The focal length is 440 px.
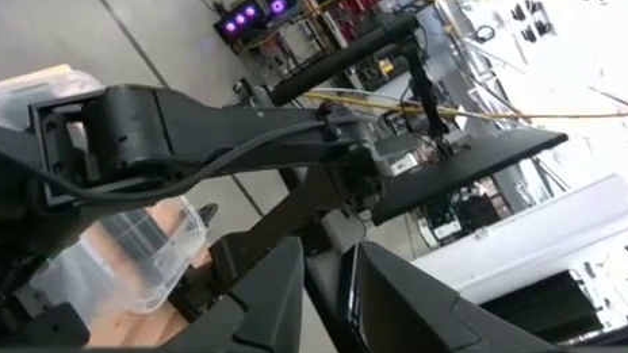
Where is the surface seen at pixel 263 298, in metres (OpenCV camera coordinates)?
(-0.009, 0.020, 0.073)

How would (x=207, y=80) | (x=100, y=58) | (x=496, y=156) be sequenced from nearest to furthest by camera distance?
(x=496, y=156)
(x=100, y=58)
(x=207, y=80)

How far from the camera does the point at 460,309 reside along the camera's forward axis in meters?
0.071

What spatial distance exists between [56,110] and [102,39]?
2403 millimetres

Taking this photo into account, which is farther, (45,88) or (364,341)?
(364,341)

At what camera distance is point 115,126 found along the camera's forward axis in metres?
0.264

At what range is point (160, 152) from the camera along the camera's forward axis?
0.867 feet

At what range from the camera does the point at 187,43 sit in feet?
10.657

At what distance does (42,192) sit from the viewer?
0.250 meters

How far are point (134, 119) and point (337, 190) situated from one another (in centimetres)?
25.4

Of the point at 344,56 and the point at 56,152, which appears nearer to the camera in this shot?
the point at 56,152

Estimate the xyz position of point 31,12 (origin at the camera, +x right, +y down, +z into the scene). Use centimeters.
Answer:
(-130.9, -75.9, 195.1)

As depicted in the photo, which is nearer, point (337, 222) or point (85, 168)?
point (85, 168)

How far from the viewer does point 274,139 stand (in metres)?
0.334

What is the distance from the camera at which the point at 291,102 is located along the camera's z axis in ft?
3.657

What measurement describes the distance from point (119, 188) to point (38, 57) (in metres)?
2.011

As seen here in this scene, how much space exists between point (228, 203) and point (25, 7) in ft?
4.655

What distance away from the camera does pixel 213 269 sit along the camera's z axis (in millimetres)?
655

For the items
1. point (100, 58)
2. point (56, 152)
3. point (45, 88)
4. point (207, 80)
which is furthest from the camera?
point (207, 80)

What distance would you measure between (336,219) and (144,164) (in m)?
0.851

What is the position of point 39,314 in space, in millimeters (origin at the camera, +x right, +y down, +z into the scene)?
(-214, 108, 327)

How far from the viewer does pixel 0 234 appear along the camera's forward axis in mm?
280

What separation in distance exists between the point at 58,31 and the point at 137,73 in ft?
1.606
